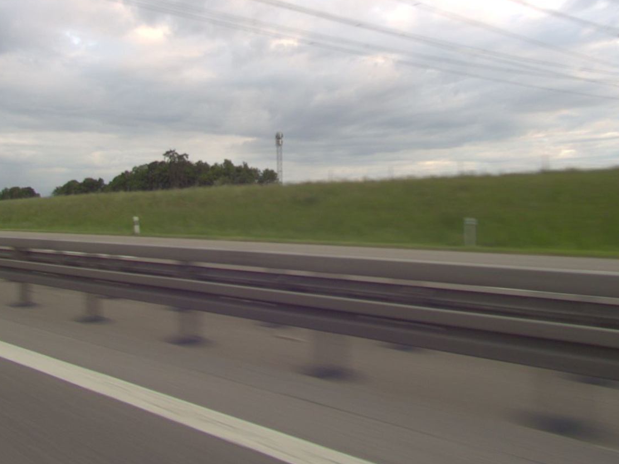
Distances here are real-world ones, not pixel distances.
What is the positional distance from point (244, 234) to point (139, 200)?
19.8m

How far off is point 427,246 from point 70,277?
1428 centimetres

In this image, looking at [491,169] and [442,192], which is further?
[491,169]

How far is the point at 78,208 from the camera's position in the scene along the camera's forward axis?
48.0 meters

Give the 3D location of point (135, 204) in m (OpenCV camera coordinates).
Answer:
(-14.57, -2.25, 45.55)

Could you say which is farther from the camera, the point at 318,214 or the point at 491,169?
the point at 491,169

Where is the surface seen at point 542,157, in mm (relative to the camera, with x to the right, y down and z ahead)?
(13576, -4255, 33336)

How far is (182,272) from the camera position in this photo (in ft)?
29.8

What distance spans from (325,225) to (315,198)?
18.3 ft

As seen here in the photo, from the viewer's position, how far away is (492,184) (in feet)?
99.0

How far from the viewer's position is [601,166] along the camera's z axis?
1205 inches

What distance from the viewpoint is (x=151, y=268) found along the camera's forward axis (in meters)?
9.94

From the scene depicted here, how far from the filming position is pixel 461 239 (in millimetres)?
21204

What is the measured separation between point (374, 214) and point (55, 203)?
37.4 metres

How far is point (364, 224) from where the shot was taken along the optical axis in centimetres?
2795

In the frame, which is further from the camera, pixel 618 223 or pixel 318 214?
pixel 318 214

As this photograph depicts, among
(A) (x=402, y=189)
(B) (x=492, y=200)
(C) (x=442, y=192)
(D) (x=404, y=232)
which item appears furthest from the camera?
(A) (x=402, y=189)

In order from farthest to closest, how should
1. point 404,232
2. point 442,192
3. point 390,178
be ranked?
point 390,178
point 442,192
point 404,232

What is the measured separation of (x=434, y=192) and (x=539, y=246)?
969cm

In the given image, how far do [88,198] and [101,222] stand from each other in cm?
1459

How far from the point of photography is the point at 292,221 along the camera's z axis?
30.3 metres

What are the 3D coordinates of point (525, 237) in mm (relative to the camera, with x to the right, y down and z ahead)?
(8258, 152, 22134)

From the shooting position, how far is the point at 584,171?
3147 centimetres
